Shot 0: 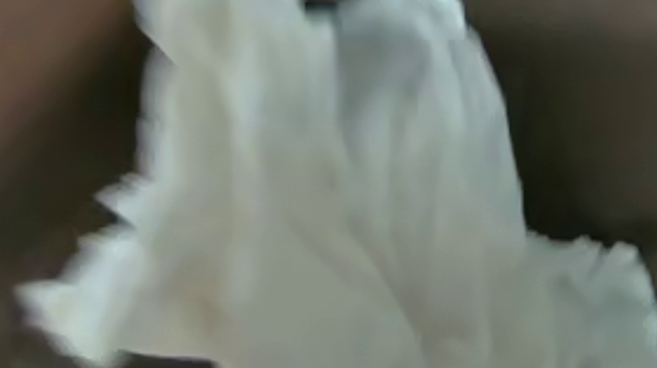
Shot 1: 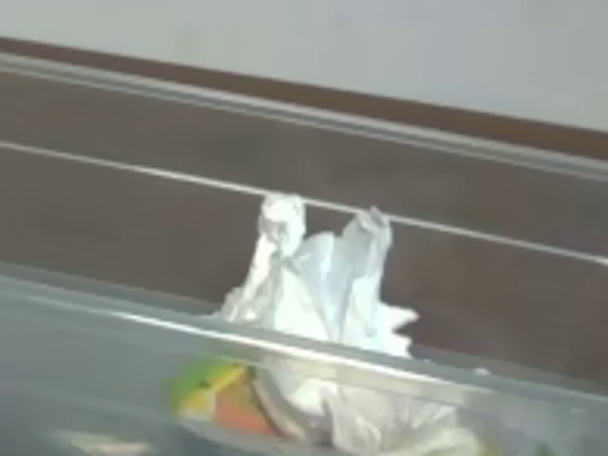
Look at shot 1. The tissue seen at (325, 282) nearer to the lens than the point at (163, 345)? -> no
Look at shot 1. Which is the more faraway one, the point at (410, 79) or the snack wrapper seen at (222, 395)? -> the point at (410, 79)
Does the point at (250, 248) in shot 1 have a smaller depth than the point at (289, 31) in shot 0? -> no
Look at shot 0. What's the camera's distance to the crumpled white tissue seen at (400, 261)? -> 92 mm
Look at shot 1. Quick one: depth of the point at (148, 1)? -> 602 mm
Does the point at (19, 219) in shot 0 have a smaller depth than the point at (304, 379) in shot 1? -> yes
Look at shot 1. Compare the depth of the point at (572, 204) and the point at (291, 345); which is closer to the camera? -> the point at (291, 345)
